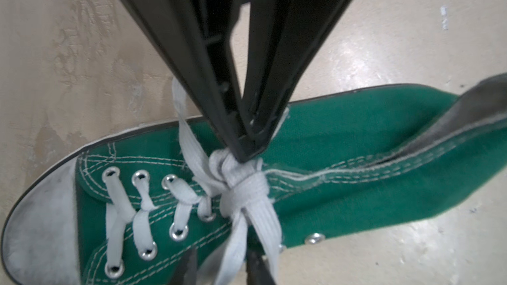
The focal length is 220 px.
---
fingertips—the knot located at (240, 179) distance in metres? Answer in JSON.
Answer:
{"result_m": 0.034}
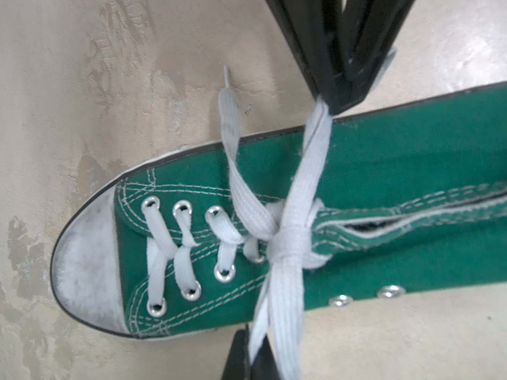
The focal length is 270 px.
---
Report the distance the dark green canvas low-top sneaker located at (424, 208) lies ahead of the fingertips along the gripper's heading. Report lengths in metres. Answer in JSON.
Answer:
{"result_m": 0.016}
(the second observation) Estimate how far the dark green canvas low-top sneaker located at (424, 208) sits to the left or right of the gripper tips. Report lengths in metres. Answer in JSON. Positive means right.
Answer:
{"right_m": 0.059}
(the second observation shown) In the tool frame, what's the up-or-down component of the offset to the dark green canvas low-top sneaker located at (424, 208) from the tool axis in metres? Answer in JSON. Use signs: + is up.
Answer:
{"up_m": 0.042}
